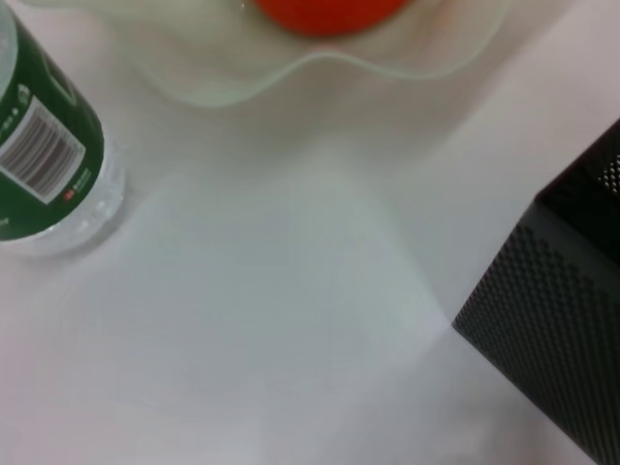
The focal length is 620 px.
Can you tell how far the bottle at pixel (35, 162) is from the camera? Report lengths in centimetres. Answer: ~18 cm.
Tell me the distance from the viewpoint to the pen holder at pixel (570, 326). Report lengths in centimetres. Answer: ~13 cm.
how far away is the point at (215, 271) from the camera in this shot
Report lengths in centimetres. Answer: ~22 cm.
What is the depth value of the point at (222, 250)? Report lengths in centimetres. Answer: ~22 cm.
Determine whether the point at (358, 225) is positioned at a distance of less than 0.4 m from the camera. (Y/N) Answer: Y.
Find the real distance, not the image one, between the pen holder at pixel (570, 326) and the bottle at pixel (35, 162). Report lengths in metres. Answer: ~0.14 m.
